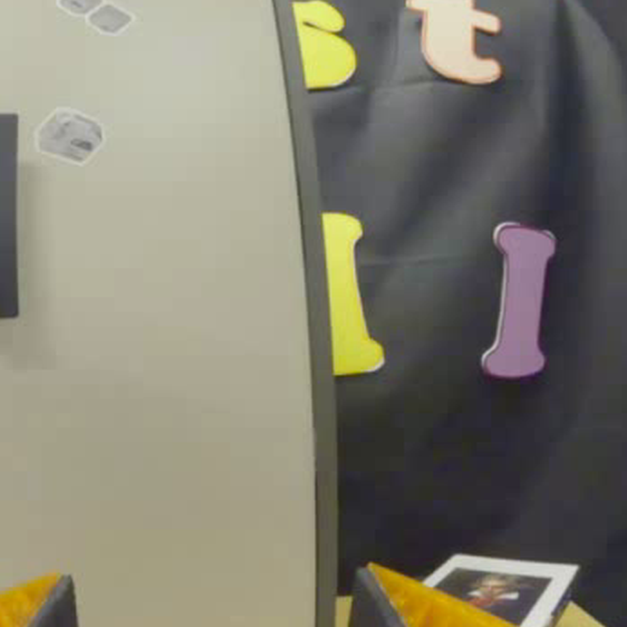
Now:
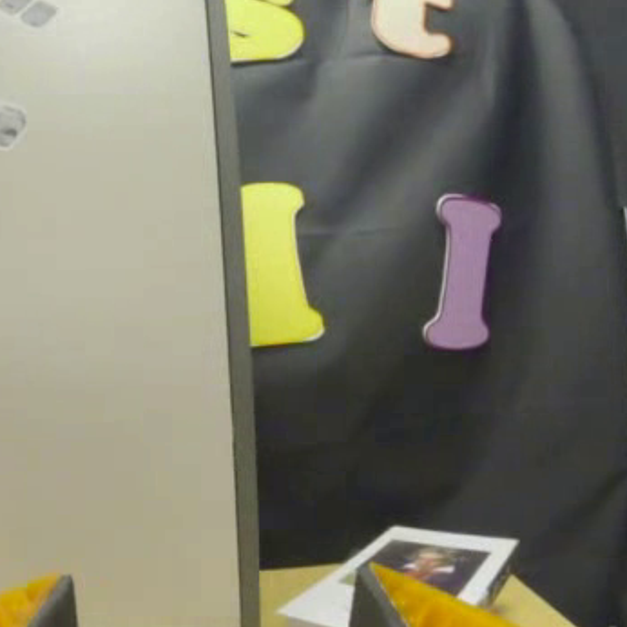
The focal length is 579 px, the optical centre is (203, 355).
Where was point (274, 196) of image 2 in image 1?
[335, 225]
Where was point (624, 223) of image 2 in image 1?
out of view
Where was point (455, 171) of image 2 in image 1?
[510, 198]
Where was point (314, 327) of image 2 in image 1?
[374, 357]
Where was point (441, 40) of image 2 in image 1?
[490, 65]
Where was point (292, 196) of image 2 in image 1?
[351, 226]
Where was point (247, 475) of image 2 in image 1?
[328, 511]
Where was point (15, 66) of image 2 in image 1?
[90, 95]
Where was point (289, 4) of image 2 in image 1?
[340, 30]
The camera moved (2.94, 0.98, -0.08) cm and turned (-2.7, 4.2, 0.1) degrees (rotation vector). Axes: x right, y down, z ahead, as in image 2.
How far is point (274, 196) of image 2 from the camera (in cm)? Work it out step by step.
Match in image 1: (335, 225)
Lens distortion: too large to triangulate
Estimated depth ≈ 87.7 cm
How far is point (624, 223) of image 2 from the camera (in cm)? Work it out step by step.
Match in image 1: out of view, so can't triangulate
Estimated depth ≈ 84.8 cm
